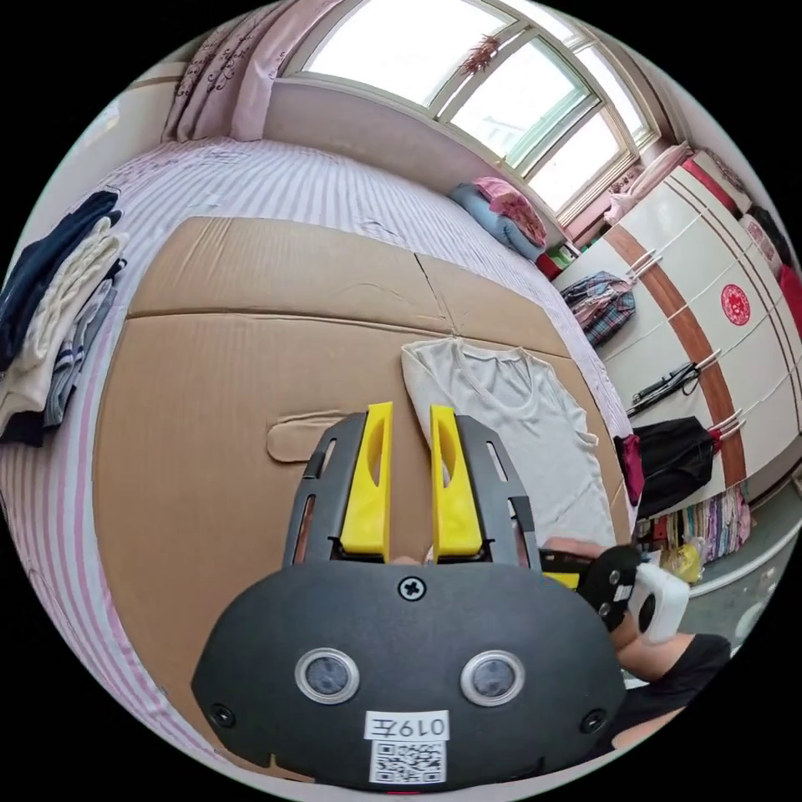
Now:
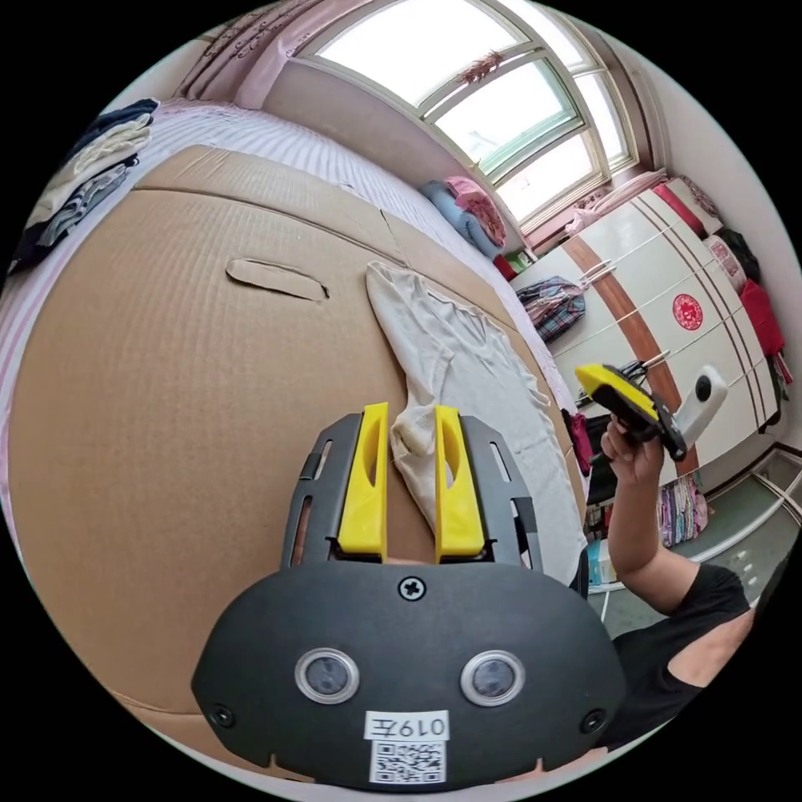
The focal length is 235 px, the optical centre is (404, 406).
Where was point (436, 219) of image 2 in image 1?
[472, 230]
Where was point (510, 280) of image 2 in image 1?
[555, 279]
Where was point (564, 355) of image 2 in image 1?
[616, 358]
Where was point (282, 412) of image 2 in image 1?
hidden
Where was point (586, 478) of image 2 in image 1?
[635, 505]
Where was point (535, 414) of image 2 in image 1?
[585, 472]
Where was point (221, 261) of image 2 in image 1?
[258, 434]
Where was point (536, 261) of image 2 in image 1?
[579, 254]
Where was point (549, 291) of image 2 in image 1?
[596, 290]
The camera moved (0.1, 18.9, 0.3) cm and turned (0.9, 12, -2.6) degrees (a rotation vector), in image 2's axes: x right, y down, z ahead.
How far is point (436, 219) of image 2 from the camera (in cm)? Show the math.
In image 1: (472, 230)
Lens distortion: too large to triangulate
Depth ≈ 122.0 cm
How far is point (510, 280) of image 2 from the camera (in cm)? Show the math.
In image 1: (555, 279)
Lens distortion: too large to triangulate
Depth ≈ 261.2 cm
